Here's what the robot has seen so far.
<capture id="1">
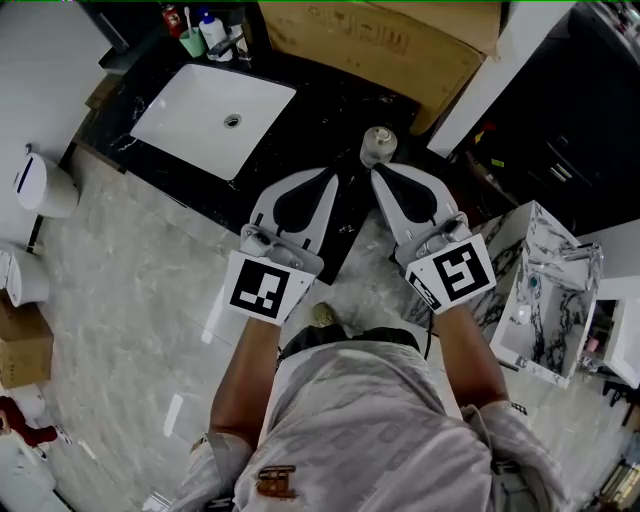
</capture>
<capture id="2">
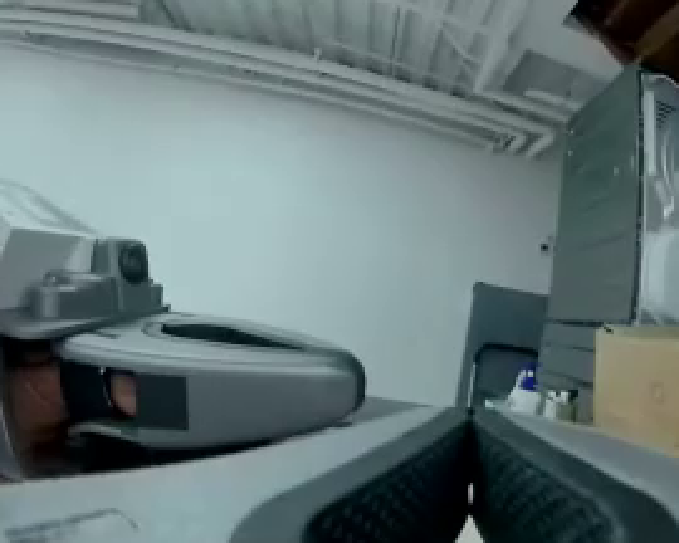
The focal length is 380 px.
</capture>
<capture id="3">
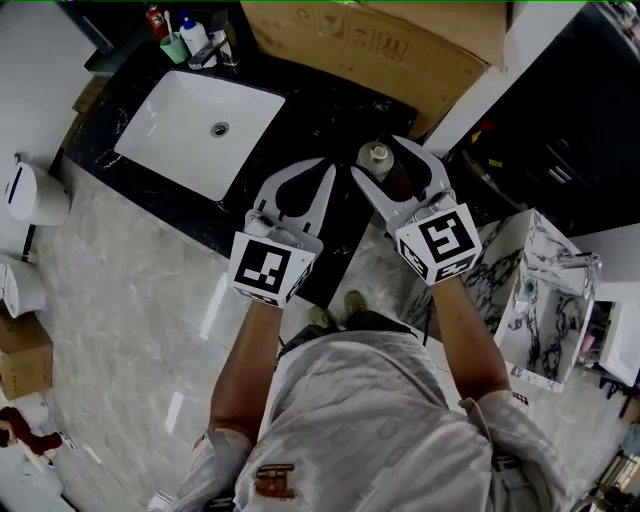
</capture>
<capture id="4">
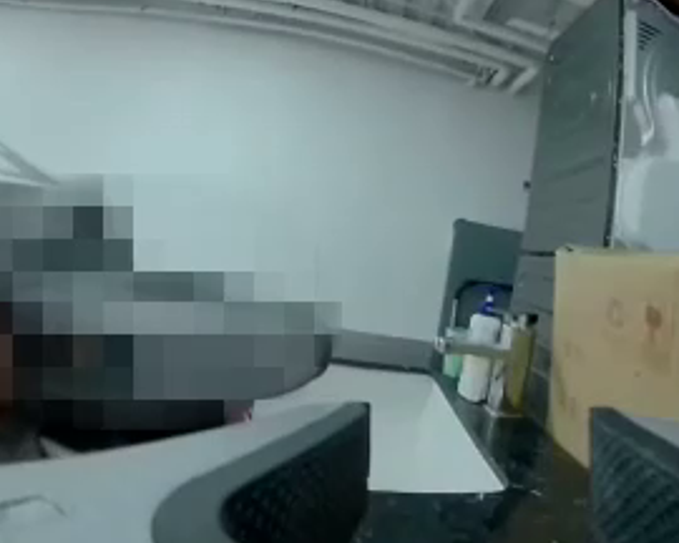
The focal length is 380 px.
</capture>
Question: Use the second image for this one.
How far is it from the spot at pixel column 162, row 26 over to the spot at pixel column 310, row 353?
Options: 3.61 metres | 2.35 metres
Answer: 3.61 metres

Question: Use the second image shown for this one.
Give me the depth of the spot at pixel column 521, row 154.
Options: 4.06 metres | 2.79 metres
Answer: 2.79 metres

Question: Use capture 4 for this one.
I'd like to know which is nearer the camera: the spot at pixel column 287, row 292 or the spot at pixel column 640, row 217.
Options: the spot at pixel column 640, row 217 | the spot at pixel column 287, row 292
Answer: the spot at pixel column 640, row 217

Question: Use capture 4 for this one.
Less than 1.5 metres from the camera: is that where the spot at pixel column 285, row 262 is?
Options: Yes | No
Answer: No

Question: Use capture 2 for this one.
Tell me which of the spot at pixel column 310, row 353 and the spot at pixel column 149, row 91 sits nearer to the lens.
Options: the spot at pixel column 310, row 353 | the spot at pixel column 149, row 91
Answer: the spot at pixel column 310, row 353

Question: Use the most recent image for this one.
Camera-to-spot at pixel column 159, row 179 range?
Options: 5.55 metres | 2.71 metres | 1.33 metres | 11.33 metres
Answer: 2.71 metres

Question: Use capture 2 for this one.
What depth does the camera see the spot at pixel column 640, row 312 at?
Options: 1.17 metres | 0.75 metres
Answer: 0.75 metres

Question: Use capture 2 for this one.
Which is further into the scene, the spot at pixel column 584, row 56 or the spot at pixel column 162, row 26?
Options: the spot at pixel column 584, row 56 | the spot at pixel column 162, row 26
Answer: the spot at pixel column 162, row 26

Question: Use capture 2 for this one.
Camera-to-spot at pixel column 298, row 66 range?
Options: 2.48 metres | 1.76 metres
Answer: 2.48 metres

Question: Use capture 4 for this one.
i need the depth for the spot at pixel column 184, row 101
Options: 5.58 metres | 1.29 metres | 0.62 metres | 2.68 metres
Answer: 2.68 metres

